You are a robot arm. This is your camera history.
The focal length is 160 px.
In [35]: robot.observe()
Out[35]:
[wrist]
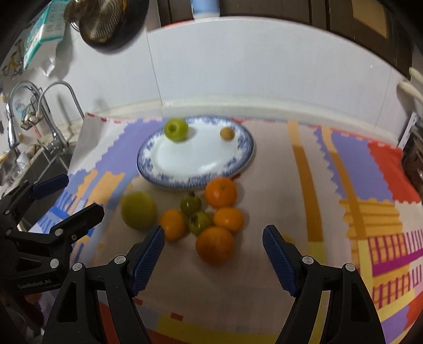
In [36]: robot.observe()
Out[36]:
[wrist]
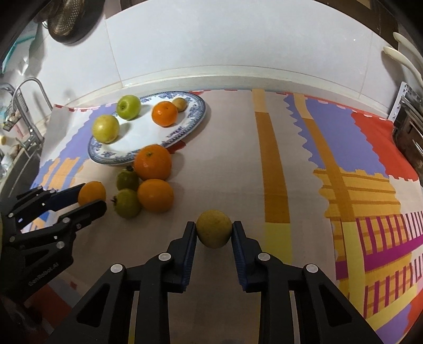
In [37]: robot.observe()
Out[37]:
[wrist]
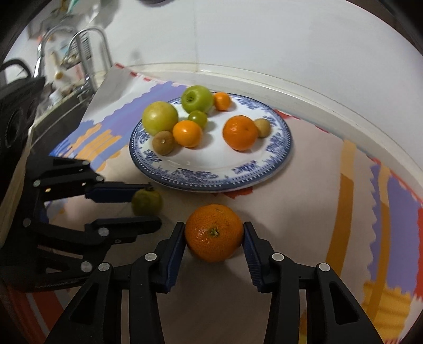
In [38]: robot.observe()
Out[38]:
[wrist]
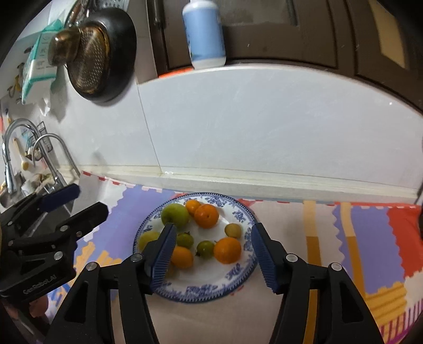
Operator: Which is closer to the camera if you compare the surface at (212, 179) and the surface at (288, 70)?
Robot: surface at (288, 70)
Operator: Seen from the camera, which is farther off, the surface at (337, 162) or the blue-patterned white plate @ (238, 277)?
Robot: surface at (337, 162)
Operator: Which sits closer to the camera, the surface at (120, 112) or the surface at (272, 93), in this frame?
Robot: surface at (272, 93)
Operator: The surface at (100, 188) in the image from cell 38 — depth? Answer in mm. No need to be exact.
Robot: 378
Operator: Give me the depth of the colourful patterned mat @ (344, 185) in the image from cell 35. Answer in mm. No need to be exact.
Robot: 216
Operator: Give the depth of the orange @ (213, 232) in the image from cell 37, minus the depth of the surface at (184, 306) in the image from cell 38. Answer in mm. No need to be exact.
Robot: -79
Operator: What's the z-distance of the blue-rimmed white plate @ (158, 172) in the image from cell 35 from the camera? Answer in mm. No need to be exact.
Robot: 258
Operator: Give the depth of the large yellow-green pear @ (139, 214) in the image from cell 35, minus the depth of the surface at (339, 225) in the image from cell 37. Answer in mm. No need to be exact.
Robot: 44
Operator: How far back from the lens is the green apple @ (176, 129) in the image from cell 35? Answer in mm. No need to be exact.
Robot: 294
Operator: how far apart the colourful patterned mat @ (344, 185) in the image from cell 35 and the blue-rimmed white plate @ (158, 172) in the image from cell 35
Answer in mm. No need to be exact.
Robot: 319
